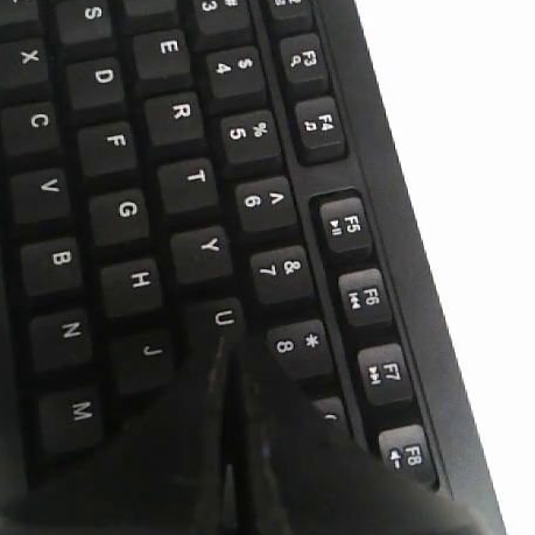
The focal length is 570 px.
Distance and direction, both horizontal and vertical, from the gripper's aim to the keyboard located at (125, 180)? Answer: Move 0.027 m to the left and 0.037 m up.
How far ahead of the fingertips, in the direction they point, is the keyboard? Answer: Close to 0.048 m.
